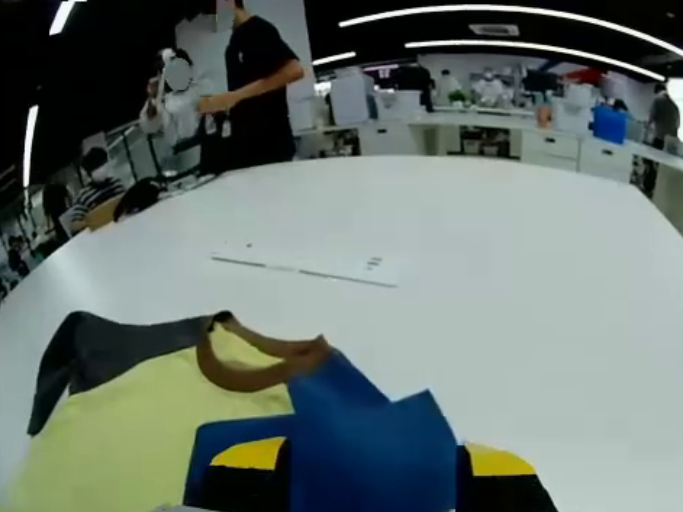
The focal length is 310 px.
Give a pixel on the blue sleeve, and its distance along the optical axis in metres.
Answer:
(366, 451), 0.144 metres

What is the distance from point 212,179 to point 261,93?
386 mm

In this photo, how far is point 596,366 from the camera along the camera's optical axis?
160 mm

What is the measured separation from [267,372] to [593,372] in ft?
0.803

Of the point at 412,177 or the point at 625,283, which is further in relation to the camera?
the point at 412,177

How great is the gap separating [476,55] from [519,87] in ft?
3.348

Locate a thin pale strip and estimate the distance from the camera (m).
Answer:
(309, 267), 0.352 m

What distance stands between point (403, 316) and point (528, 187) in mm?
438

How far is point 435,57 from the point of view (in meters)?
4.900

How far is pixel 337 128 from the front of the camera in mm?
2262

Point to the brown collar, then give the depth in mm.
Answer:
(267, 351), 231 mm

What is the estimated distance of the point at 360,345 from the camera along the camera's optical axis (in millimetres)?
232

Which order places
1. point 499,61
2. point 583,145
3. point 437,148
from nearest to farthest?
point 583,145 < point 437,148 < point 499,61

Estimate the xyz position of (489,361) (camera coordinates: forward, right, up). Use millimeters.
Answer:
(192, 106, -74)

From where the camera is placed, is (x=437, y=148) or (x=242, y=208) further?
(x=437, y=148)

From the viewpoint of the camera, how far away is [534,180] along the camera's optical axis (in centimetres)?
54.3

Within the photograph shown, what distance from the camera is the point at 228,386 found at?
0.206m

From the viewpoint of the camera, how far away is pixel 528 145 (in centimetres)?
162.1

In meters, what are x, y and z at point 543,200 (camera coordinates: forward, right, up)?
(0.442, 0.340, 0.108)

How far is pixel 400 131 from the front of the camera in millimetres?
2045
